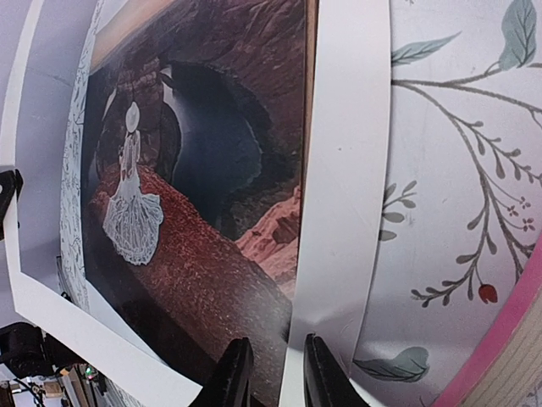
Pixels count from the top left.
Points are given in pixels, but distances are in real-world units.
The vector from the spot at pixel column 237, row 276 to the spot at pixel column 179, row 224 has a length of 5 cm.
In camera coordinates, the spot at pixel column 226, row 238 has a depth of 12 cm.
Of the spot at pixel column 179, row 224 and the spot at pixel column 350, row 258, the one with the larger depth is the spot at pixel column 179, row 224.
From the viewpoint of this photo, the spot at pixel column 394, row 252 is 8 cm away.
The spot at pixel column 249, row 273 sits 11 cm from the camera.
Between the spot at pixel column 237, row 276 and the spot at pixel column 91, row 282, the greater distance from the camera belongs to the spot at pixel column 91, row 282.
Going straight from the spot at pixel column 394, row 252 to the spot at pixel column 91, row 282 covers 33 cm.
